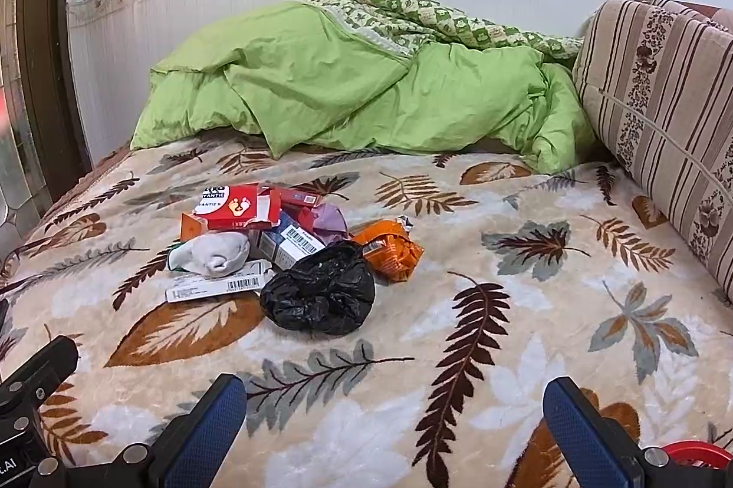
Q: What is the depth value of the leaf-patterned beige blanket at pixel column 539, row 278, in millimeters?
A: 405
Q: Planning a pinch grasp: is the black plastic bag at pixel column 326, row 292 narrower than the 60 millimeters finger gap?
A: no
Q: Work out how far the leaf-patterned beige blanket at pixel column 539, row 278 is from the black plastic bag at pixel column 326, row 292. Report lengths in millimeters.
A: 248
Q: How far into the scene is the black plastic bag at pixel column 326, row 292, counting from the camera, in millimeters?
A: 318
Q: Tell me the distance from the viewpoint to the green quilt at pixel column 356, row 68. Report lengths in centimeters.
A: 67.3
